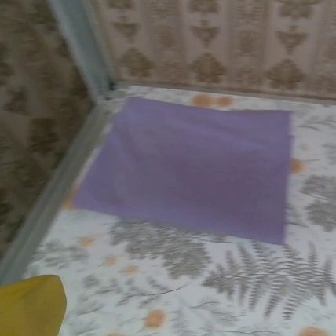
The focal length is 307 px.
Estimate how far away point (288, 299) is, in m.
0.347
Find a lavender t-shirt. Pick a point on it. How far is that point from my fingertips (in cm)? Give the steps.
Where the fingertips would meet: pixel (215, 286), depth ≈ 9.4 cm
Lavender t-shirt: pixel (192, 162), depth ≈ 44.4 cm
Forward = object depth - fingertip depth = 44.4 - 9.4 = 35.0 cm
Right of the fingertips ≈ -2.7 cm
Down from the fingertips ≈ -5.2 cm
Distance = √(forward² + right² + down²) = √(35.0² + (-2.7)² + (-5.2)²) = 35.5 cm
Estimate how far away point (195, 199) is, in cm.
40.6
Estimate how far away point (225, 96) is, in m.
0.555
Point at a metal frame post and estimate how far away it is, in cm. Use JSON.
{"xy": [77, 33], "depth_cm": 52.5}
